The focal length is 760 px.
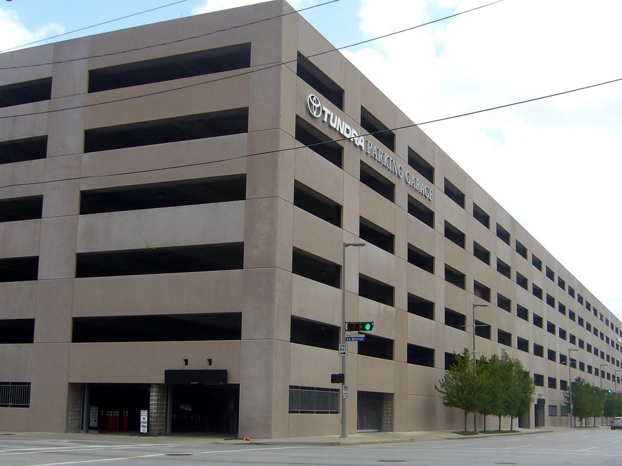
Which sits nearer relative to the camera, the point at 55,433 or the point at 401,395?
the point at 55,433

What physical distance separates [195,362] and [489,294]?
132ft

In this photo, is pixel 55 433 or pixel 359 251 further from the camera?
pixel 359 251

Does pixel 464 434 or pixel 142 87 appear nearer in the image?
pixel 142 87

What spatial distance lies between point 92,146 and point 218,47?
968 cm

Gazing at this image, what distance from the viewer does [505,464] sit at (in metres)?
22.1

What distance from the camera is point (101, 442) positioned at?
30.5 metres

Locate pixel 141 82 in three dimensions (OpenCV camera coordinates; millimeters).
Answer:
(-9988, -8893, 44815)

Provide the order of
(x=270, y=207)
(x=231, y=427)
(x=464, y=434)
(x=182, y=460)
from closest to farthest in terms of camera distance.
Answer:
(x=182, y=460)
(x=270, y=207)
(x=231, y=427)
(x=464, y=434)

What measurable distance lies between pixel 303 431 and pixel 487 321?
1360 inches

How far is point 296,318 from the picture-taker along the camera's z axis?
3995 cm

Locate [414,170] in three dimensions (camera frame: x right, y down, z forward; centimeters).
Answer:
(734, -440, 5356)

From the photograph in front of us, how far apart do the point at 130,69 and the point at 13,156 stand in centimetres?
1104

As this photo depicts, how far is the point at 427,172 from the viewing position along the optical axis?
58.2 m

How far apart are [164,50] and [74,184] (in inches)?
340

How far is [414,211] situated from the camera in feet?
186

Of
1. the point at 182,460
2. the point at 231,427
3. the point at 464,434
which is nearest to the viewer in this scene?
the point at 182,460

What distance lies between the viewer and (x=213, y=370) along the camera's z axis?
35545 mm

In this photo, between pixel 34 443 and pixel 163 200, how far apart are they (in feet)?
64.2

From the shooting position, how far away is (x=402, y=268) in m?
49.8

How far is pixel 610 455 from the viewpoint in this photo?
28847 millimetres

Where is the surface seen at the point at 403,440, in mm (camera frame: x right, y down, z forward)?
(4650, 10453, 38052)

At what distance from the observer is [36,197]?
42051 millimetres
